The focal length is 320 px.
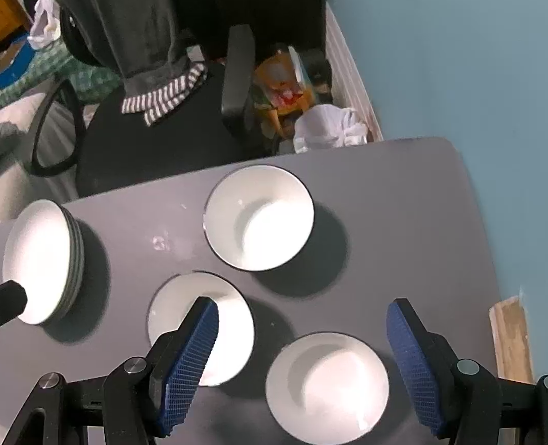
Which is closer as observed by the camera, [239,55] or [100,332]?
[100,332]

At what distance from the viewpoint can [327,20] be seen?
3.084 feet

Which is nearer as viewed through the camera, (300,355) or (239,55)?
(300,355)

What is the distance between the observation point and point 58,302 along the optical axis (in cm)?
31.9

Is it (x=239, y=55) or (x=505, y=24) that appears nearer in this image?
(x=505, y=24)

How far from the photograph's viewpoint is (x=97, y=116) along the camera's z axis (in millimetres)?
776

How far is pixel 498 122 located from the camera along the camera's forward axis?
26.2cm

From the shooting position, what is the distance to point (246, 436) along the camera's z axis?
295 mm

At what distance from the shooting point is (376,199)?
357 millimetres

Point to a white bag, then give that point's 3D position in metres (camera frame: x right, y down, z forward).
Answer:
[329,130], at (0.138, -0.235, 0.768)

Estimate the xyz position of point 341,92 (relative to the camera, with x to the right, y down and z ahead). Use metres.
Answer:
(0.229, -0.455, 1.015)

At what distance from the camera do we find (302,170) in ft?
1.248

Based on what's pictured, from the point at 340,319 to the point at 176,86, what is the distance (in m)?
0.678

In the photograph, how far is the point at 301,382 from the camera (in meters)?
0.298

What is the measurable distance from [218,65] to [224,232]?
1.969ft

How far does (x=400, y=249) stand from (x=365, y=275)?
50 mm

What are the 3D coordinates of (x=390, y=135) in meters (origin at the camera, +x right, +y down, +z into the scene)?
(0.253, -0.194, 0.641)

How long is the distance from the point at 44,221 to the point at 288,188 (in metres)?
0.368
